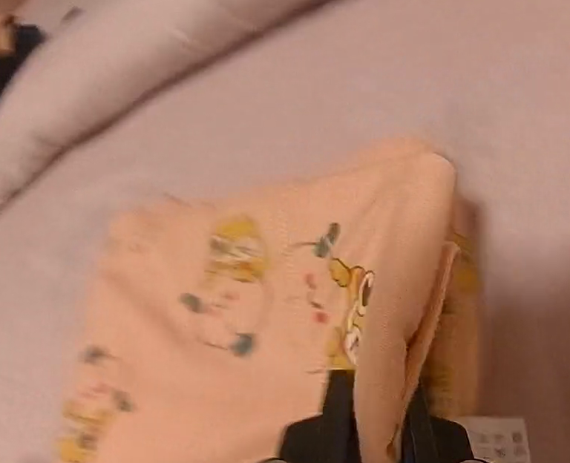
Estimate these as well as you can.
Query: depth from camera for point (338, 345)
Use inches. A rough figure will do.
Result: Around 5 in.
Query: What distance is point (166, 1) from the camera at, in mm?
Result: Around 281 mm.
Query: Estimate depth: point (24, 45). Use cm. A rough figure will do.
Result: Around 45 cm.
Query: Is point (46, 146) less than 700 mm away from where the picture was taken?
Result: Yes.
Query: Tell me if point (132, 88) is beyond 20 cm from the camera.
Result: Yes.
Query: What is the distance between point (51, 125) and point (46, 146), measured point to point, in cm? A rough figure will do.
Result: Around 3 cm.
